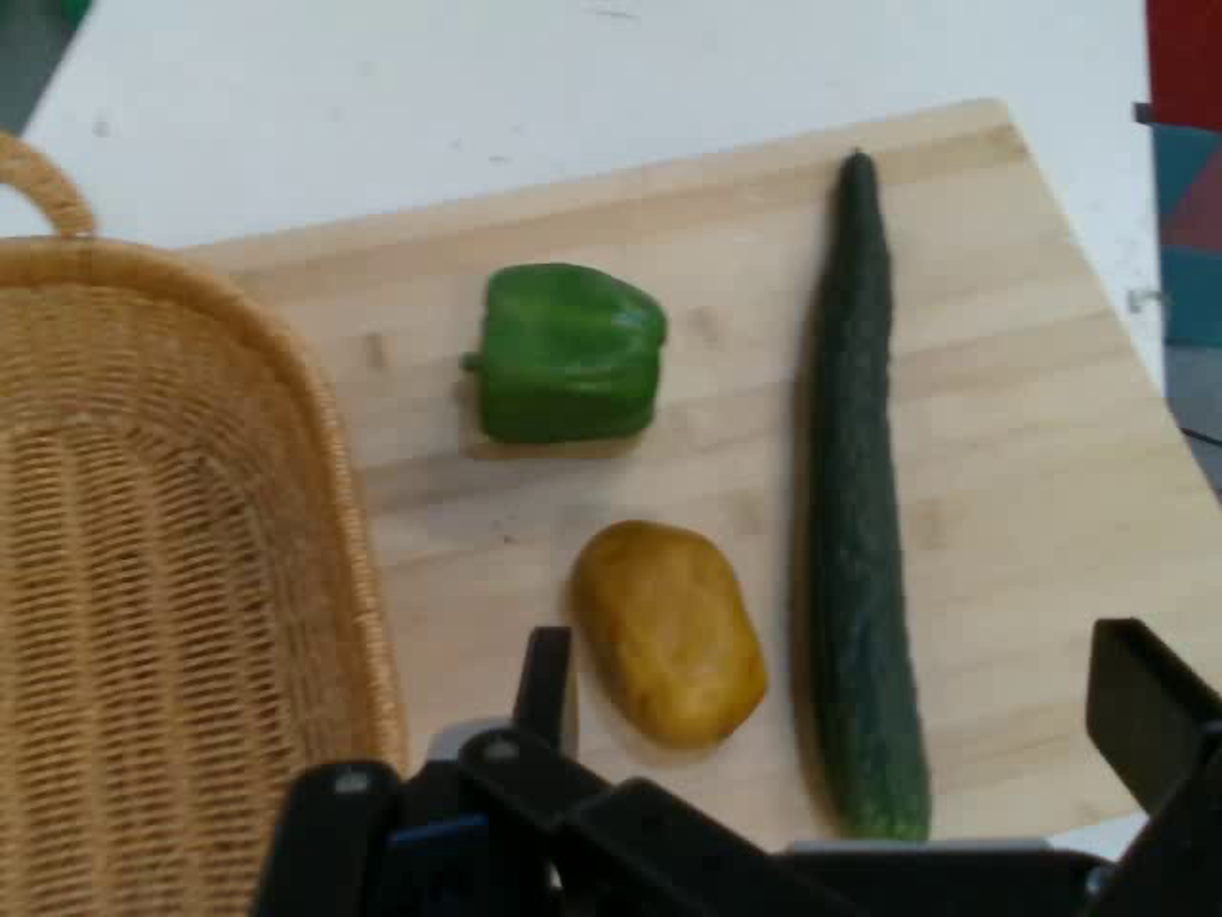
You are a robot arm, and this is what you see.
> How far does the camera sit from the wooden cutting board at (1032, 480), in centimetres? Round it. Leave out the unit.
51
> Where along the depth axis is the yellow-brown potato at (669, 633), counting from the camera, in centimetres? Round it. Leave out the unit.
43
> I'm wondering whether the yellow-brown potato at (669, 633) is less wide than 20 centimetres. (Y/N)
Y
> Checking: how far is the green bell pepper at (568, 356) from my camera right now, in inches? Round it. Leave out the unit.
18
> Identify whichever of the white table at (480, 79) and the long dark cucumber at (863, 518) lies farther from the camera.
white table
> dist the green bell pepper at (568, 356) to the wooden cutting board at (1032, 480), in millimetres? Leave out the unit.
213
